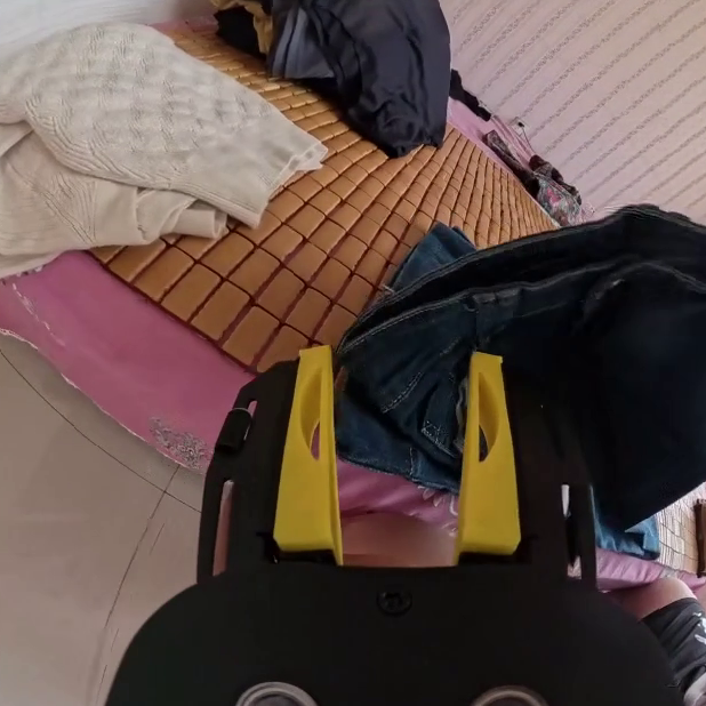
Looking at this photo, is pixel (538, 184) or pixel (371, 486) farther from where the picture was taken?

Pixel (538, 184).

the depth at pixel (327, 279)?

27.9 cm.

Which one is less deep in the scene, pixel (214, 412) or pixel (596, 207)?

Pixel (214, 412).

